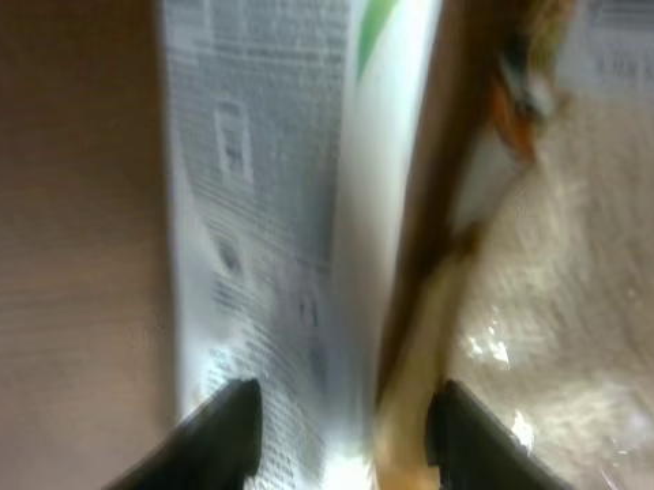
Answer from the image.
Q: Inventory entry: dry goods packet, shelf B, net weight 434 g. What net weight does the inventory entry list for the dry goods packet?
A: 434 g
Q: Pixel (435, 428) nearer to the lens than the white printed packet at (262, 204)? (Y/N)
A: Y
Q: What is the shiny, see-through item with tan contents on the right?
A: A clear plastic bag or packet
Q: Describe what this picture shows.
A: A blurry close-up shows a white packet with printed text beside a shiny clear package with tan contents on a brown surface, with two dark gripper fingers at the bottom.
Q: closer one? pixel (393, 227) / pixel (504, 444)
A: pixel (504, 444)
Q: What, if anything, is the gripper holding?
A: The gripper's fingers are apart and it doesn't appear to be holding anything.
